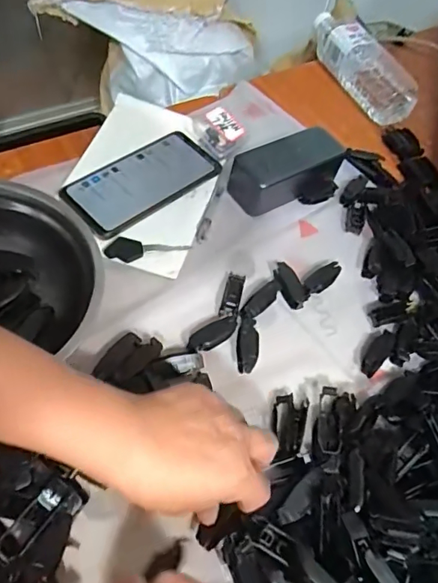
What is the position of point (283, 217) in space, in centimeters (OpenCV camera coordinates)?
(7.2, -8.2, 52.3)

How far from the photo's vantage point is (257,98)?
591 millimetres

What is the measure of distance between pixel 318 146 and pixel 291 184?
59 millimetres

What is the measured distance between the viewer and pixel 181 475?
0.902ft

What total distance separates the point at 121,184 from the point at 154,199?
0.038 m

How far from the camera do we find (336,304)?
0.476 meters

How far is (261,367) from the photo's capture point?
0.422 metres

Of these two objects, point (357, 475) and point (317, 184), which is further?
point (317, 184)

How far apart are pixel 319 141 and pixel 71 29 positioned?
845mm

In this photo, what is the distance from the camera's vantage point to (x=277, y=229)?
513 mm

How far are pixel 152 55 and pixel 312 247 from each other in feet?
2.485

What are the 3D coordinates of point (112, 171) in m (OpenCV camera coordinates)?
(-0.113, -0.128, 0.504)

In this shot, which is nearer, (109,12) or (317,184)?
(317,184)

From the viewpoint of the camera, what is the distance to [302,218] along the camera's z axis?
1.732 ft

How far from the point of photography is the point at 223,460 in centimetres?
28.2

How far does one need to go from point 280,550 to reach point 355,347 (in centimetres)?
20.1

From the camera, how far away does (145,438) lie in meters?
0.276

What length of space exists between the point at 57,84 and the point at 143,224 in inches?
41.32

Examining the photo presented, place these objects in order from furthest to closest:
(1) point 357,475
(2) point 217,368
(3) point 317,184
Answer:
(3) point 317,184 → (2) point 217,368 → (1) point 357,475

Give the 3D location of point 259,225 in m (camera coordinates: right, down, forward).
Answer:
(0.043, -0.071, 0.512)

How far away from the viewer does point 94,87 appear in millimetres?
1276

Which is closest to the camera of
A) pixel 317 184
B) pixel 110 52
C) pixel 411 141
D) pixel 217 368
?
pixel 217 368
